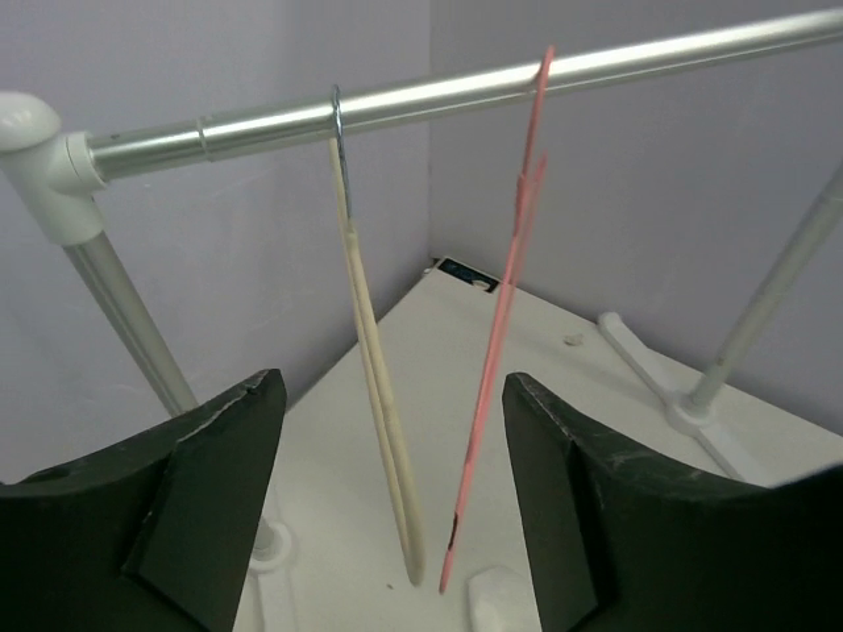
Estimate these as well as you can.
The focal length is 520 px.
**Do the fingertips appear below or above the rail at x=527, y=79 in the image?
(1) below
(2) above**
1

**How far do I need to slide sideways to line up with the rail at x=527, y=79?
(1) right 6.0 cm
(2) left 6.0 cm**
1

